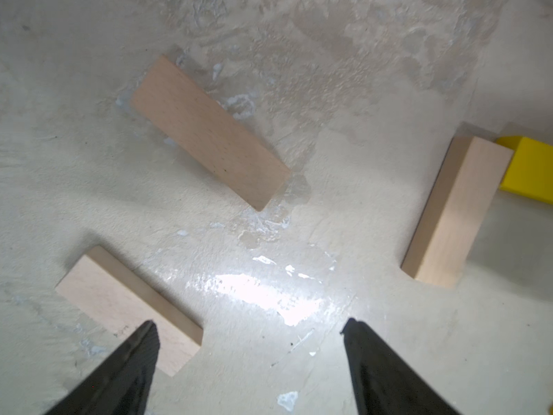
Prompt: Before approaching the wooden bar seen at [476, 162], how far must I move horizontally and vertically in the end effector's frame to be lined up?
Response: 0.130 metres to the right and 0.045 metres up

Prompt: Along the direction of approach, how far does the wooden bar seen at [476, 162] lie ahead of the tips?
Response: 0.072 metres

